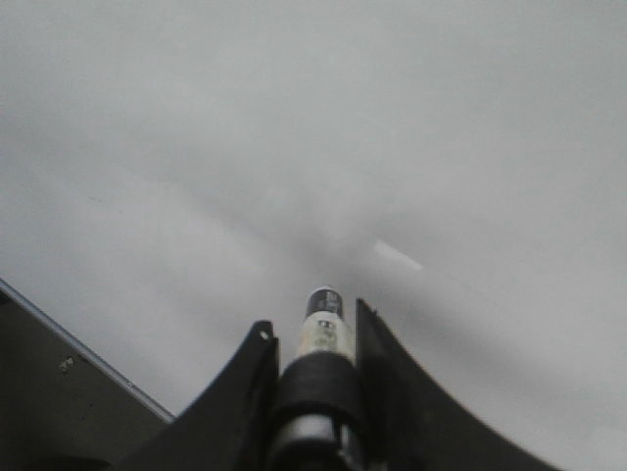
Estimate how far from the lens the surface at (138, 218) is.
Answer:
Around 31.4 cm.
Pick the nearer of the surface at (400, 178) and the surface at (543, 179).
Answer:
The surface at (543, 179).
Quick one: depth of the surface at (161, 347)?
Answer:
Around 37.4 cm.
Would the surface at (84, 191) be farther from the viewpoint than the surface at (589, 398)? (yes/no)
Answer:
Yes.
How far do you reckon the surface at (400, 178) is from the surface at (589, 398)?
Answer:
Around 12.6 cm.
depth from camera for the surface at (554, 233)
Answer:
Around 18.9 cm.
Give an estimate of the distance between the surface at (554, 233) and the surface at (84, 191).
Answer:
Around 28.6 cm.
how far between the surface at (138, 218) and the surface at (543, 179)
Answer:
Around 23.8 cm.
